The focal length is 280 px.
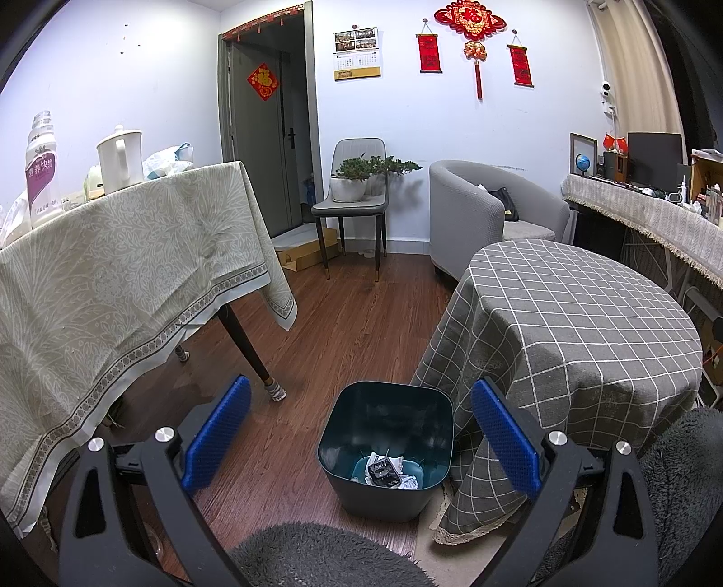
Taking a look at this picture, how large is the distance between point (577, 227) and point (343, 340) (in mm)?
1572

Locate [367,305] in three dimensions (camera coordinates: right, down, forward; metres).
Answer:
(0.040, 0.031, 1.366)

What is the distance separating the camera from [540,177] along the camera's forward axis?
1453mm

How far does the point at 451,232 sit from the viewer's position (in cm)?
126.3

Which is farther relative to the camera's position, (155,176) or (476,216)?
(476,216)

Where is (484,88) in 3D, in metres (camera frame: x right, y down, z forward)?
(0.808, -1.361, 1.266)

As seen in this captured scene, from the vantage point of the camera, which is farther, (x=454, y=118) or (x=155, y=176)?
(x=454, y=118)

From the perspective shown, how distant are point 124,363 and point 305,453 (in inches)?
21.19

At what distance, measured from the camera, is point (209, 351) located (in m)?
1.092

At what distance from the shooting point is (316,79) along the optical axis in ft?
4.838

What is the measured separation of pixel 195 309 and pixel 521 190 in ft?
5.547

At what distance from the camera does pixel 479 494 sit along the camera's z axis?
289 mm

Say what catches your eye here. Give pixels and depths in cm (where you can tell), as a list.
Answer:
- cluttered desk [655,203]
- kettle [119,156]
- bottle [42,172]
- potted plant [352,181]: 145.2 cm
- grey armchair [488,217]: 99.1 cm
- grey checked cloth [574,325]: 26.7 cm

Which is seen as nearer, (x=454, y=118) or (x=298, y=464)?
(x=298, y=464)

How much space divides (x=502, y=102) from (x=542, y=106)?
0.993 feet

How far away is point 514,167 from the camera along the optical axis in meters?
1.478

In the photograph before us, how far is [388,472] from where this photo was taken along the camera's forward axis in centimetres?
54.4

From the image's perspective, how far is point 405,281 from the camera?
1578mm
